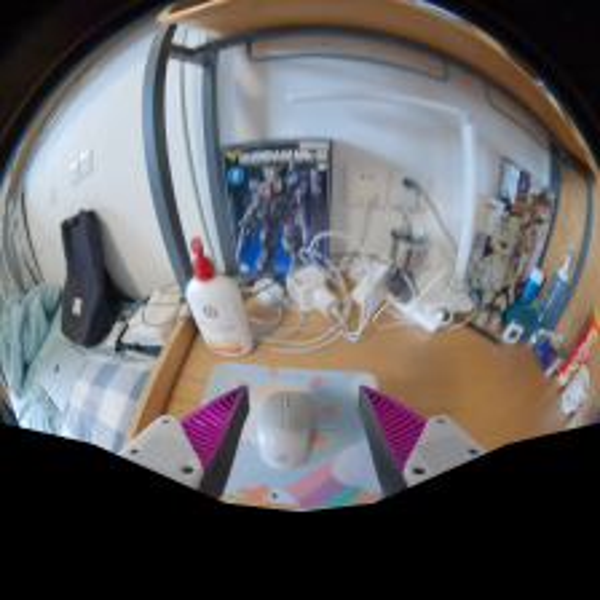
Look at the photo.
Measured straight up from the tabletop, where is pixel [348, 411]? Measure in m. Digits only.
0.000
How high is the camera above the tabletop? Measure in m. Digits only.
0.316
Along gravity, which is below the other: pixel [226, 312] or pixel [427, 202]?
pixel [226, 312]
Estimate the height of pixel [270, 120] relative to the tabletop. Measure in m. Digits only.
0.343
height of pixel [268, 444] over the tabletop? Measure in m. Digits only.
0.029
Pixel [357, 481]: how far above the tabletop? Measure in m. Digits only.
0.000
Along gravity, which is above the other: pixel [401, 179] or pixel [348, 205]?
pixel [401, 179]
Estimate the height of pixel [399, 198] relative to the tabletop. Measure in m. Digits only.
0.189
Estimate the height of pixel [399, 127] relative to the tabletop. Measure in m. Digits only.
0.342
